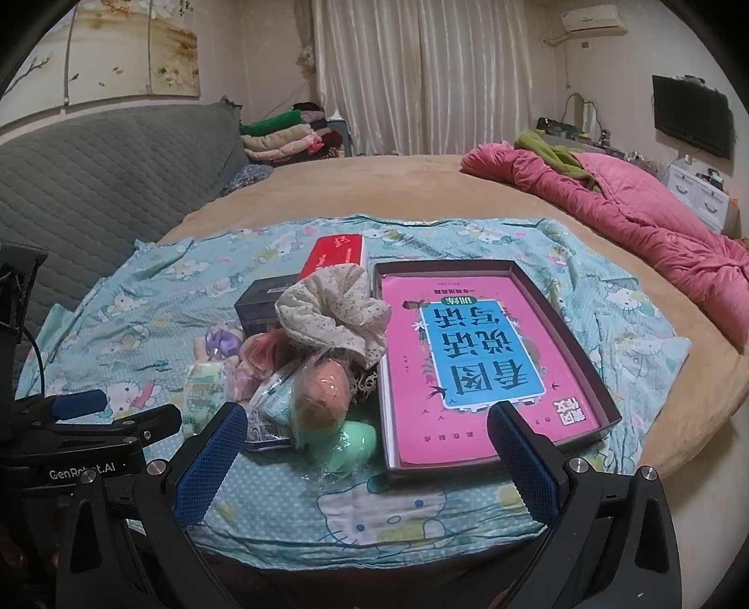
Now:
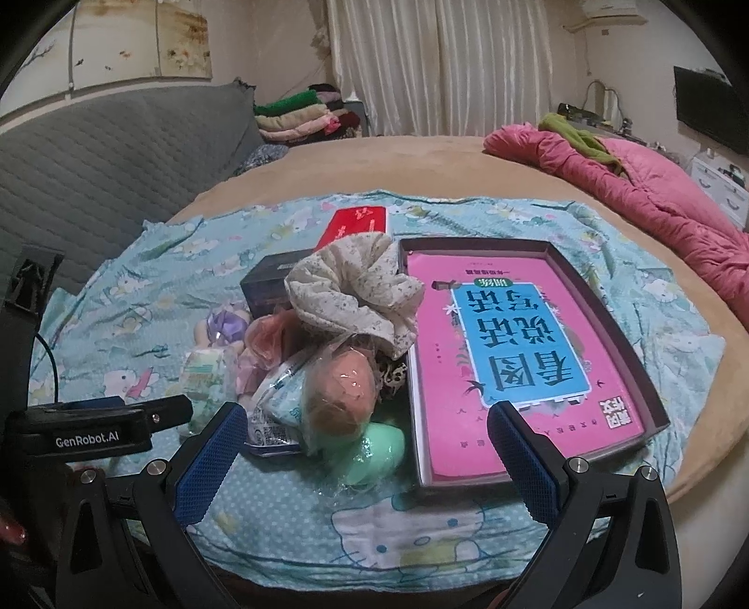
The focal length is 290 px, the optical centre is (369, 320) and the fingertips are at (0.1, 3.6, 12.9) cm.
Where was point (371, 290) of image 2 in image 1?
[346, 312]
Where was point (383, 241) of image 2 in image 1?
[355, 272]
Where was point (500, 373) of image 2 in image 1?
[461, 379]
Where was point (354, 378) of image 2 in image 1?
[332, 382]
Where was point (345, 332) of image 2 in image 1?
[325, 346]
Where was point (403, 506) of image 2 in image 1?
[377, 490]
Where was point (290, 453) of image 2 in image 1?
[282, 447]
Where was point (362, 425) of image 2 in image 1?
[339, 420]
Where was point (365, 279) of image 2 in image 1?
[341, 303]
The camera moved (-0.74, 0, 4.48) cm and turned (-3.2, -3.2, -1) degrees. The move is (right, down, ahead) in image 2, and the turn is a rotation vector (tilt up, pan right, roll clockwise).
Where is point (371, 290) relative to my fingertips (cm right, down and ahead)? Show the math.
In image 1: (346, 312)
Lens distortion: small
Without the rotation = (346, 312) rotated by (3.2, 3.2, 1) degrees = (362, 296)
Parallax in x = 362 − 371 = -9 px, too small to triangulate
Estimated depth ≈ 19.6 cm
Right of the camera = (x − centre x) × depth ÷ focal length = (371 − 369) × 19.6 ÷ 290 = 0.1 cm
Down from the camera = (y − centre y) × depth ÷ focal length = (290 − 320) × 19.6 ÷ 290 = -2.0 cm
From the fingertips = (right, down, depth) − fingertips = (0.1, -2.0, 19.6) − (0.1, 3.6, 12.9) = (0.0, -5.6, 6.7) cm
Between the fingers? no
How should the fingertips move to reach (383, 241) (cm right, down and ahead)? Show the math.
In image 1: (355, 272)
Lens distortion: too large to triangulate
Estimated depth ≈ 20.3 cm
Right of the camera ≈ 1.0 cm
Down from the camera ≈ -5.7 cm
From the fingertips = (right, down, depth) − fingertips = (1.0, -5.7, 20.3) − (0.1, 3.6, 12.9) = (0.9, -9.3, 7.4) cm
Between the fingers? no
